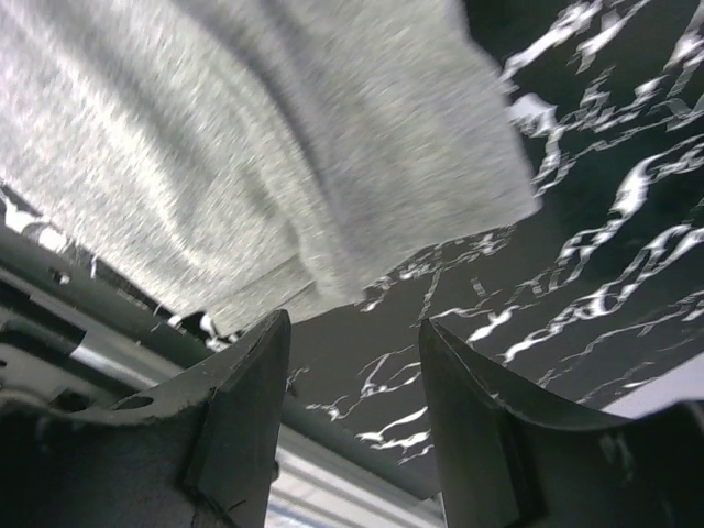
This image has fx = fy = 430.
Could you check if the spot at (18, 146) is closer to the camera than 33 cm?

Yes

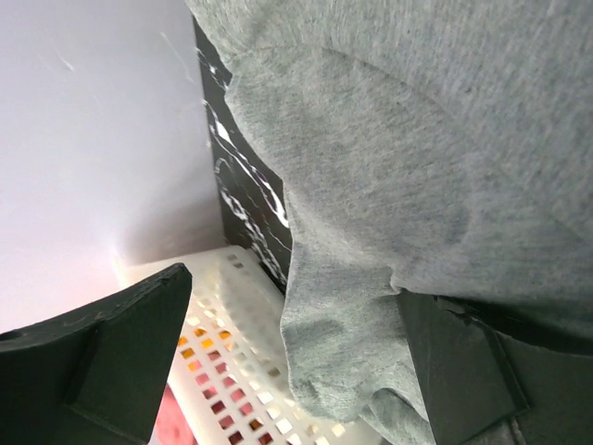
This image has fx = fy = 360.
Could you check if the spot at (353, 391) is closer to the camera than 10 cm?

No

